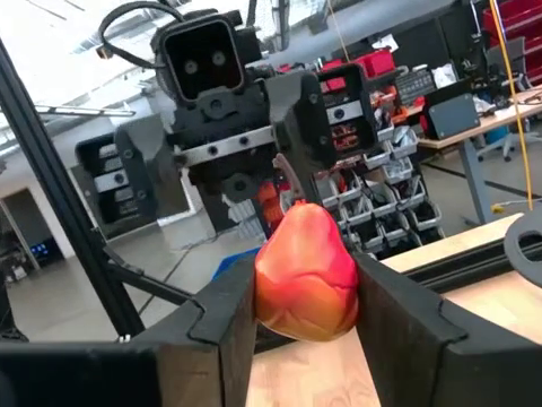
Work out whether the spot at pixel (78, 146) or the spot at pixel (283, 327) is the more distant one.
The spot at pixel (78, 146).

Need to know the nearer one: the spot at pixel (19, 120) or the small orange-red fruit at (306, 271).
The small orange-red fruit at (306, 271).

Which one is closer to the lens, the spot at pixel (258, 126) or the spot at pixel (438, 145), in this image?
The spot at pixel (258, 126).

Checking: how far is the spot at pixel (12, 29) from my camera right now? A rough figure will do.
337 centimeters.

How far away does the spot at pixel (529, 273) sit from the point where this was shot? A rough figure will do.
17 centimeters.

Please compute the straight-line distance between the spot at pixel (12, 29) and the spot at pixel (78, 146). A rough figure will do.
423 centimeters.

